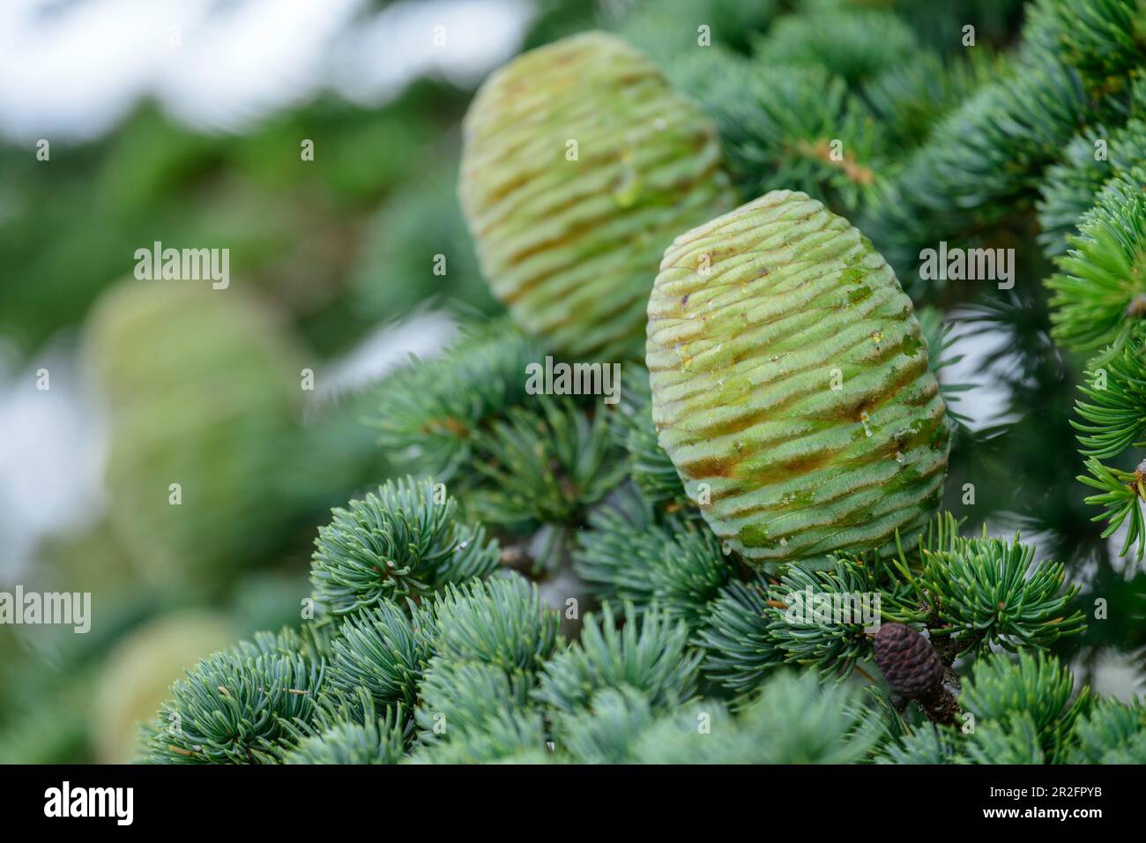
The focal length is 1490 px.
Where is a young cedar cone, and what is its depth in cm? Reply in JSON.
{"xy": [794, 384], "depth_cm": 31.3}
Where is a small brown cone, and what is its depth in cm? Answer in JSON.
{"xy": [908, 662], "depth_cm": 29.6}
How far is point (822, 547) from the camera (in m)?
0.32
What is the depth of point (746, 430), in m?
0.32
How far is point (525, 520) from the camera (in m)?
0.38
